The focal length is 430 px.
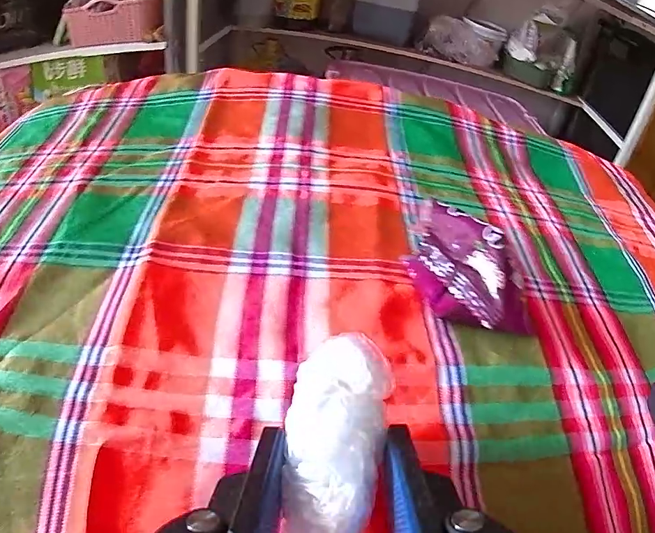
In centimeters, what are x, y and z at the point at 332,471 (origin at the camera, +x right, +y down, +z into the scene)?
(0.1, 4.8, 9.4)

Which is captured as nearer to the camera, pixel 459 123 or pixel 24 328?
pixel 24 328

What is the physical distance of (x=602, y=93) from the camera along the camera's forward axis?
3.128 feet

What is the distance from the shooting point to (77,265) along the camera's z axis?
171 millimetres

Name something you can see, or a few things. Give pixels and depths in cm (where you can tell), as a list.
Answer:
- plaid tablecloth (130, 281): 16.7 cm
- crumpled clear plastic bag (335, 406)
- pink basket (116, 19): 68.9 cm
- purple snack wrapper (468, 274): 15.1 cm

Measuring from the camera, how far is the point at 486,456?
0.132m

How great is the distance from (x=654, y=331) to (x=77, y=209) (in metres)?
0.326

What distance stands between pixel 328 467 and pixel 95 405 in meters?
0.085

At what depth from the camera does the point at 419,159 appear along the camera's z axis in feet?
0.897

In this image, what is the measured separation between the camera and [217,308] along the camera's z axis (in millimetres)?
164

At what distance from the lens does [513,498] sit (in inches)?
4.77

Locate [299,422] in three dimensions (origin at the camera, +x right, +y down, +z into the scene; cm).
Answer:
(-0.7, 3.9, 10.3)

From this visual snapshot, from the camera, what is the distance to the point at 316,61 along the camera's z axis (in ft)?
3.580

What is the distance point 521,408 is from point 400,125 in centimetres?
21.5

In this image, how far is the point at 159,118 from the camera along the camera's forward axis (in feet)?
0.893

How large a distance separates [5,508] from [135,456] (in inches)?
2.05

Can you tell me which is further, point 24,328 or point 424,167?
point 424,167
